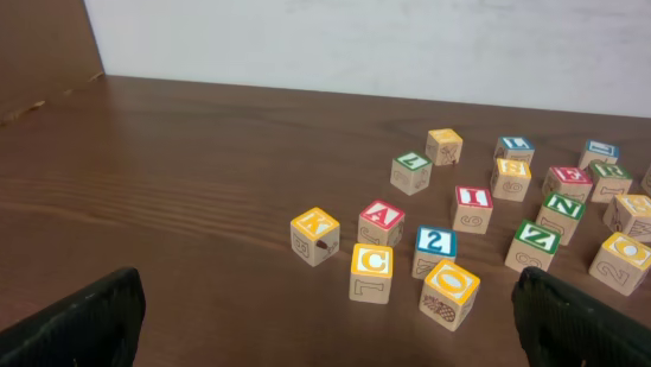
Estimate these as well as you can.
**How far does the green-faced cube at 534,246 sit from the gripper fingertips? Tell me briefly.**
Around 26.0 cm to the green-faced cube at 534,246.

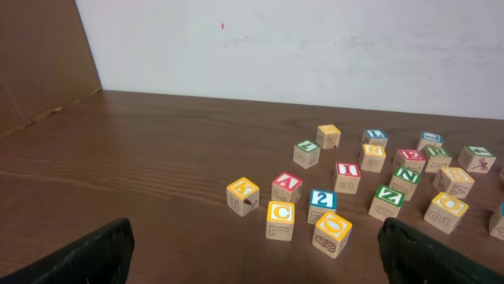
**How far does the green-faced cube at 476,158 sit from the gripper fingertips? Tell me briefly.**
Around 44.1 cm to the green-faced cube at 476,158.

